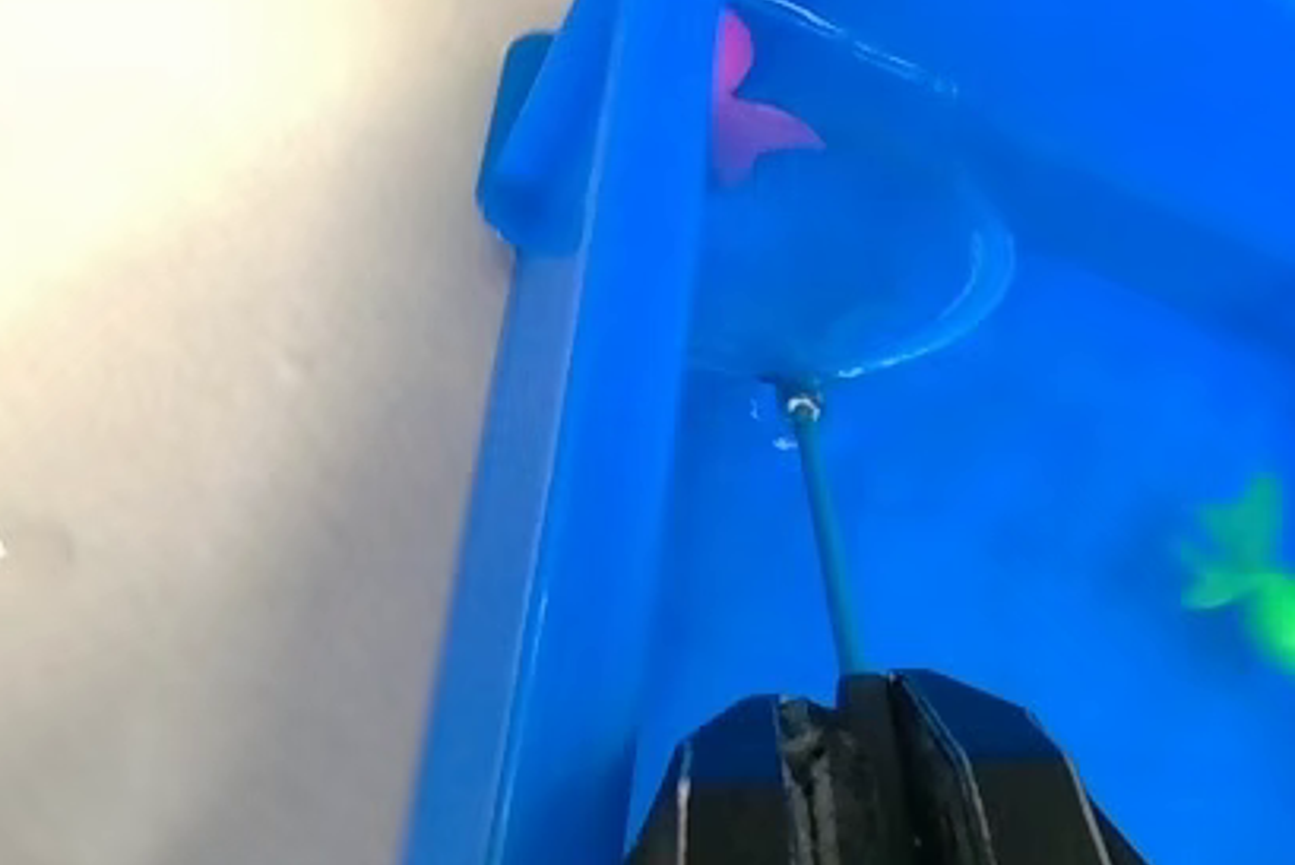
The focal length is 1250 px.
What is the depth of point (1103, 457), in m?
0.223
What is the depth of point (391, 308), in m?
0.182
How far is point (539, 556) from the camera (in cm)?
10.3
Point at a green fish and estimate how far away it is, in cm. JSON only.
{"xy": [1293, 622], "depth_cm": 23.3}
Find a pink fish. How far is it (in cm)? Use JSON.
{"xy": [751, 131], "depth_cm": 20.3}
